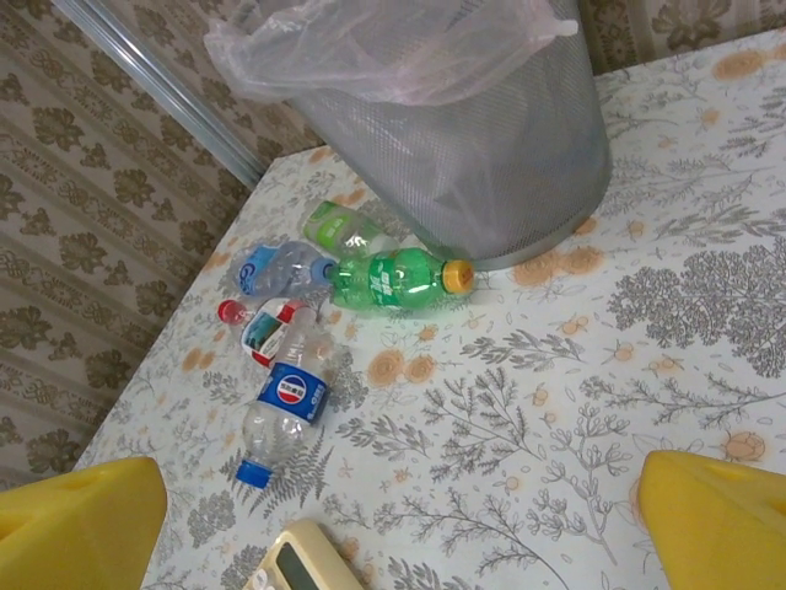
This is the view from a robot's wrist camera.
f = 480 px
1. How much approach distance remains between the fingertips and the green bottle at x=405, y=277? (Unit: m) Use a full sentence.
For the fingertips to be even with the green bottle at x=405, y=277, the arm must advance 0.346 metres.
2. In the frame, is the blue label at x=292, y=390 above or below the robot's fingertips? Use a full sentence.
In the frame, the blue label at x=292, y=390 is above the robot's fingertips.
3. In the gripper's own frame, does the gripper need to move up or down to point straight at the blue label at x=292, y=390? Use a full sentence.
In the gripper frame, pointing straight at the blue label at x=292, y=390 requires the gripper to move down.
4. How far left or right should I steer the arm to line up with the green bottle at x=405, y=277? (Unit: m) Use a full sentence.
Centering the tool tip on the green bottle at x=405, y=277 calls for a sideways translation of 0.010 metres to the right.
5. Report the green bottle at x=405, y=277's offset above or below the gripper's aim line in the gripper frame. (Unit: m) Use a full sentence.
For the arm to point straight at the green bottle at x=405, y=277, its up/down shift in the end effector's frame is 0.104 metres down.
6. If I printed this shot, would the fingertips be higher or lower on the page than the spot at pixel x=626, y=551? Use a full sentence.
In the shot, the fingertips appear higher than the spot at pixel x=626, y=551.
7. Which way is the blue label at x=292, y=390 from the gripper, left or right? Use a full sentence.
Horizontally, the blue label at x=292, y=390 is offset from the gripper to the left.
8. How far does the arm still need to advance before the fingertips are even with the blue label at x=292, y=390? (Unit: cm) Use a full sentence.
To be level with the blue label at x=292, y=390, the gripper must still advance 30.6 centimetres.
